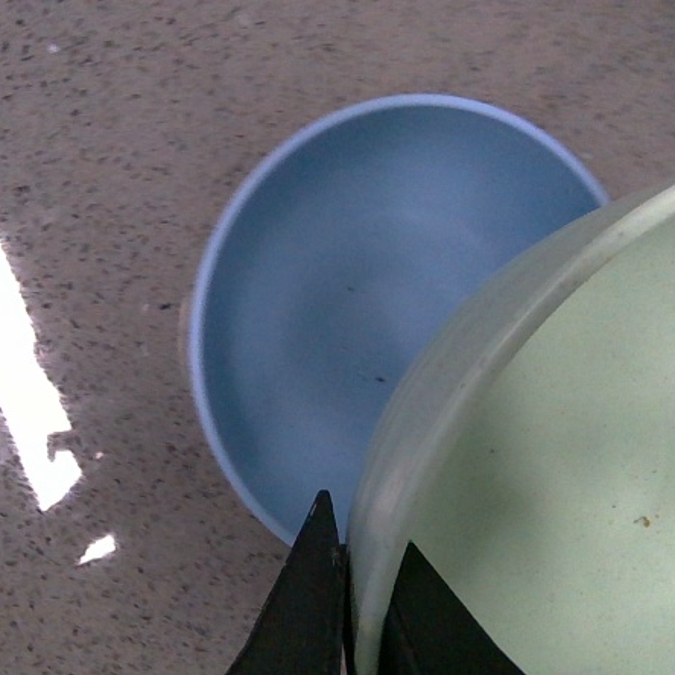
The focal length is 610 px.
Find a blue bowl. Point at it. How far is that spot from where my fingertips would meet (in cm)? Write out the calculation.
Where the fingertips would meet: at (326, 508), depth ≈ 10.0 cm
Blue bowl: at (371, 224), depth ≈ 18.9 cm
Forward = object depth - fingertip depth = 18.9 - 10.0 = 8.9 cm
Right of the fingertips ≈ 2.1 cm
Down from the fingertips ≈ -6.9 cm
Total distance = sqrt(forward^2 + right^2 + down^2) = sqrt(8.9^2 + 2.1^2 + (-6.9)^2) = 11.5 cm
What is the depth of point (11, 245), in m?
0.187
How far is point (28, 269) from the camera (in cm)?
18.8
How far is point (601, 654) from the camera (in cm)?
13.8
